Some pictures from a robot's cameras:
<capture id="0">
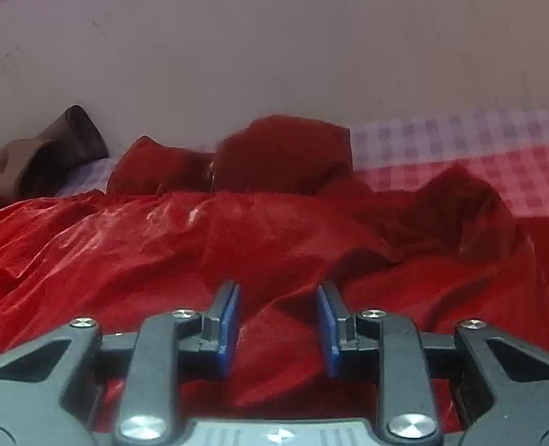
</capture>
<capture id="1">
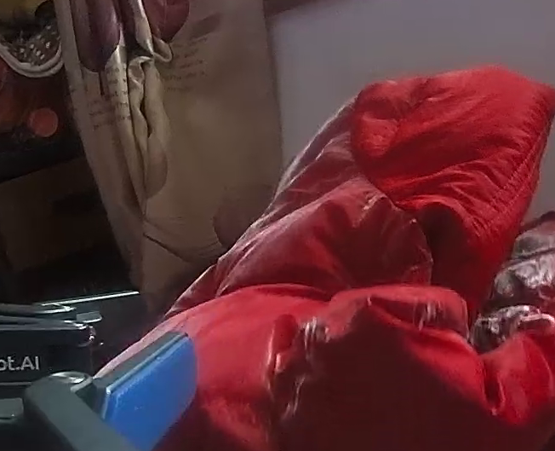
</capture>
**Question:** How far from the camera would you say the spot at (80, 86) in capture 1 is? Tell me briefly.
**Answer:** The spot at (80, 86) in capture 1 sits about 37.4 inches away.

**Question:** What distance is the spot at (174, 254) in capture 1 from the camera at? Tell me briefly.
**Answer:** The camera is 32.9 inches from the spot at (174, 254) in capture 1.

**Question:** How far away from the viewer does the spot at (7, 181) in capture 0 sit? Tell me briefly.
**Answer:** Maybe 23.7 inches.

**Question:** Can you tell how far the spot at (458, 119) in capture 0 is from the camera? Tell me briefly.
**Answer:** 17.1 inches, roughly.

